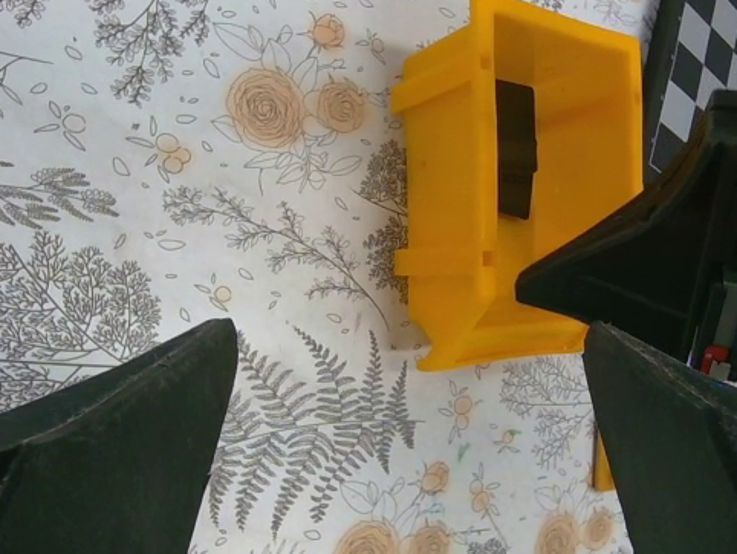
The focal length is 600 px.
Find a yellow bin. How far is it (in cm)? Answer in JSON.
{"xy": [467, 251], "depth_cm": 27.4}
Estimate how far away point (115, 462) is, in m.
0.090
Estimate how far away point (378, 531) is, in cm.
32.0
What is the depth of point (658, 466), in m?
0.106
